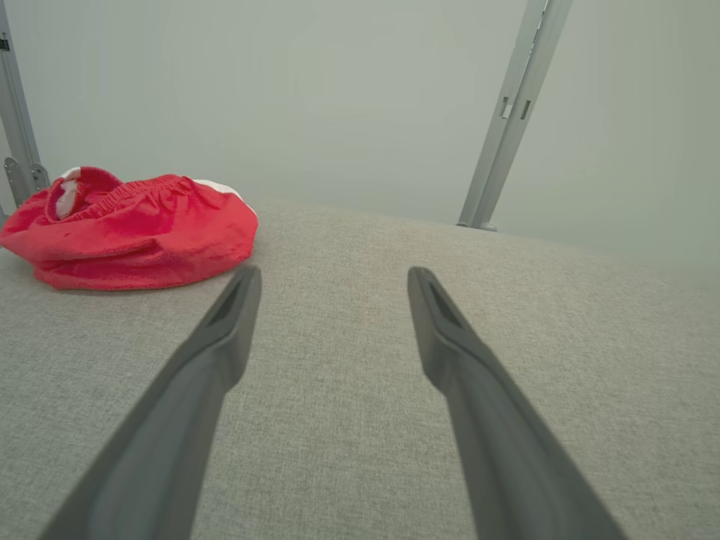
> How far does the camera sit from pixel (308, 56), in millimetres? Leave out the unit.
665
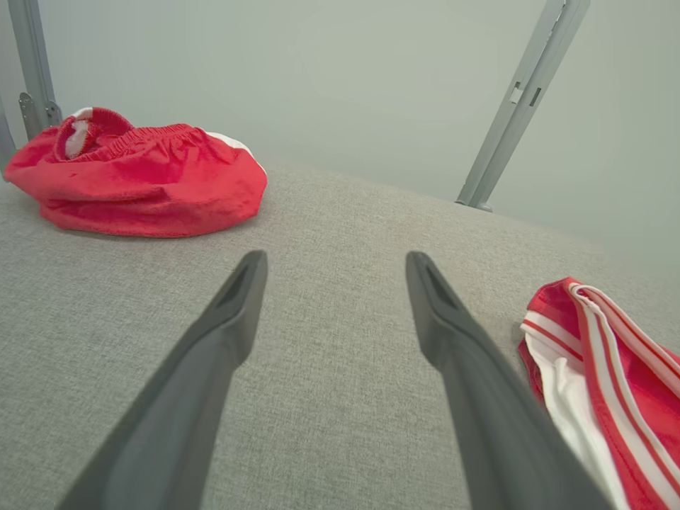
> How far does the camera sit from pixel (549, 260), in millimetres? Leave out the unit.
384
